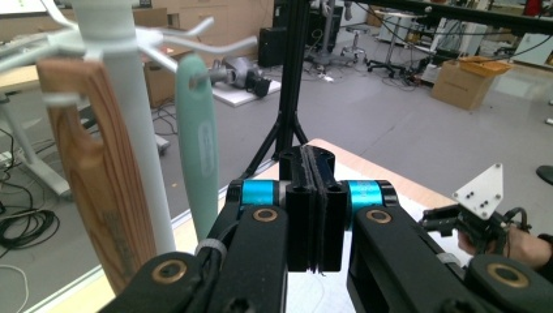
camera to the spot at pixel [284, 89] distance pls
I need it in centimetres. Number only. 155
Is the spot at pixel [31, 28] farther from the camera than the spot at pixel [444, 31], or is it the other way around? spot at pixel [444, 31]
What is the depth value of the spot at pixel [401, 128], in centimetres? Number only. 234
The spot at pixel [338, 131] is less than 300 cm from camera, true? Write 1 for yes and 0 for no. 1
How far does the spot at pixel [82, 244] lie from the point of view of this shot, in centimetres? Number only. 119
Can you tell if the spot at pixel [324, 241] is more than 15 cm away from the camera? Write 1 for yes and 0 for no. 0
I'm wondering how far the spot at pixel [82, 244] is from the spot at pixel [284, 89]. I need it in centimetres. Number only. 120
